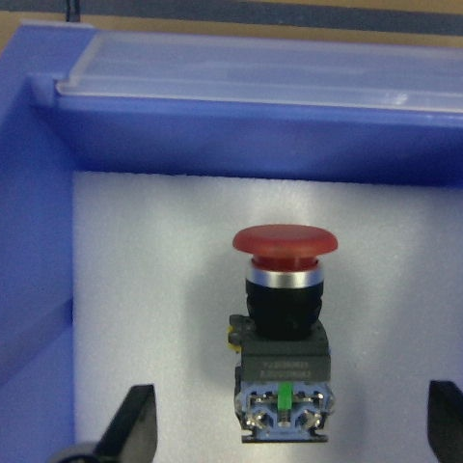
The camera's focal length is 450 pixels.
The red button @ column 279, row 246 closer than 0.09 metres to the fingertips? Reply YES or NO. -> YES.
